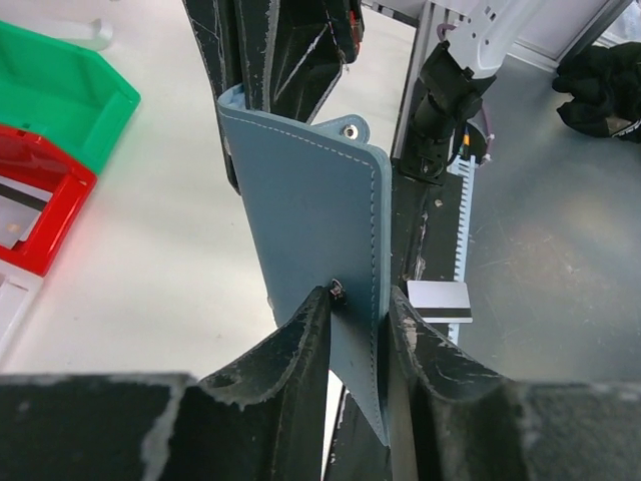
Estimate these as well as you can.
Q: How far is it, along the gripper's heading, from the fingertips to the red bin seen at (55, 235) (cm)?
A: Roughly 19.5 centimeters
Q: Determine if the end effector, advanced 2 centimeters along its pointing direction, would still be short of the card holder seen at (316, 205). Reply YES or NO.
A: NO
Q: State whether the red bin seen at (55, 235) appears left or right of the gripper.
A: Left
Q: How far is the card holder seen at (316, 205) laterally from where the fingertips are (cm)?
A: Left by 1.2 centimeters
